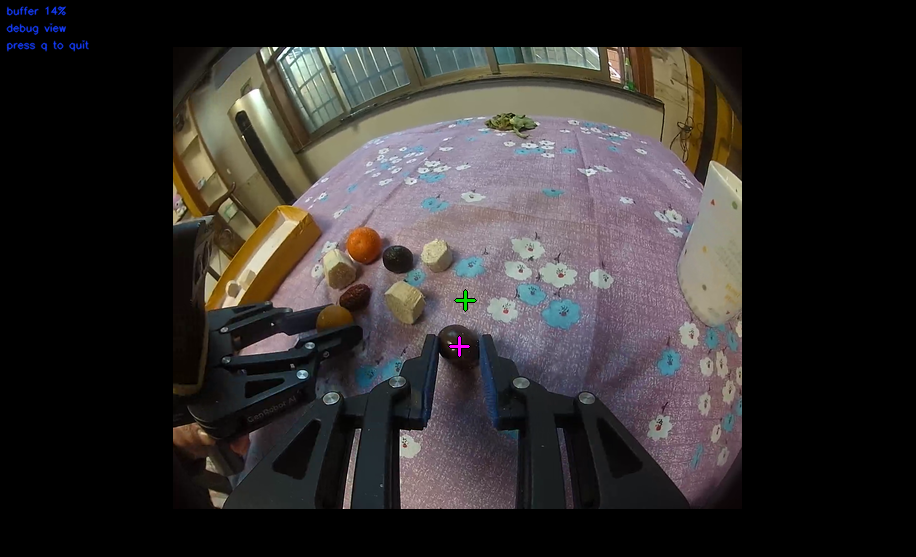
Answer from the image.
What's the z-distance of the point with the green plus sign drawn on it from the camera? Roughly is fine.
15 cm from the camera.
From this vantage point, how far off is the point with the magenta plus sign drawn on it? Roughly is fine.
The point with the magenta plus sign drawn on it sits about 11 cm away.
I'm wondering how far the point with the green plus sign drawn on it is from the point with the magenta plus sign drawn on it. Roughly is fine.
Somewhere around 5 cm.
